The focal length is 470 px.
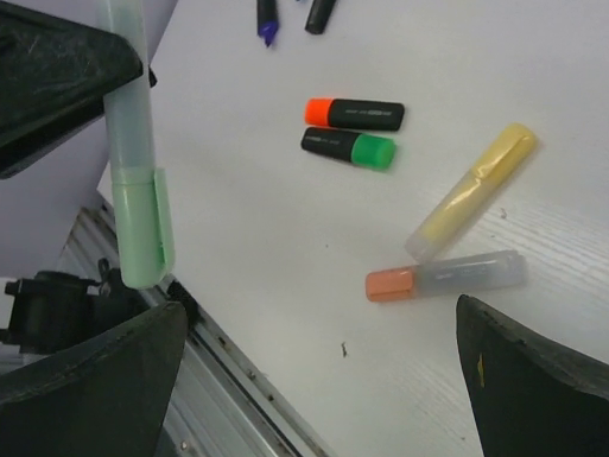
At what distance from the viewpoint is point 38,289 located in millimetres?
492

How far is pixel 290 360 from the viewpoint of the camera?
411 millimetres

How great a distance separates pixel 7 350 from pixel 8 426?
0.832 meters

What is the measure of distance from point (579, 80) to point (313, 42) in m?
0.279

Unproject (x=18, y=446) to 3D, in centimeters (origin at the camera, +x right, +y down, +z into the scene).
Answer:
(-4.4, 3.4, 7.3)

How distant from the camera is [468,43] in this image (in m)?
0.364

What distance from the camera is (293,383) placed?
402 mm

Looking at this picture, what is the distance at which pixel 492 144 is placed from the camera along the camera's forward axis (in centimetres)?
31.4

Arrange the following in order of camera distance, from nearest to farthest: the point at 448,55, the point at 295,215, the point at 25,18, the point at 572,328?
1. the point at 25,18
2. the point at 572,328
3. the point at 448,55
4. the point at 295,215

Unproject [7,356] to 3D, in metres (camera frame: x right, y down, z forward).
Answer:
(-0.472, 0.205, 0.765)

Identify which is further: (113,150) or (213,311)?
(213,311)

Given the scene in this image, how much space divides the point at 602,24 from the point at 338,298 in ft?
0.887

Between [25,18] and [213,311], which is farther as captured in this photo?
[213,311]

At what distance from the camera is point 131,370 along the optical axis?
110mm

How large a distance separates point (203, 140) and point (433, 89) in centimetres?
31.8

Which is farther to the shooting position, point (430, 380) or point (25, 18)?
point (430, 380)

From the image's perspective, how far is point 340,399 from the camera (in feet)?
1.196

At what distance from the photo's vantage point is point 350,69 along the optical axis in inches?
17.63

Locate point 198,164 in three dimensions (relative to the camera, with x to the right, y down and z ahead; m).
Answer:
(-0.130, -0.079, 0.593)

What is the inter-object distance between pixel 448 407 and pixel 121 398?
10.01 inches

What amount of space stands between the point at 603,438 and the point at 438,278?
0.264 m

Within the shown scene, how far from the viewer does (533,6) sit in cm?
33.2

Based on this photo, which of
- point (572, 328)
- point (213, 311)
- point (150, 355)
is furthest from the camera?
point (213, 311)
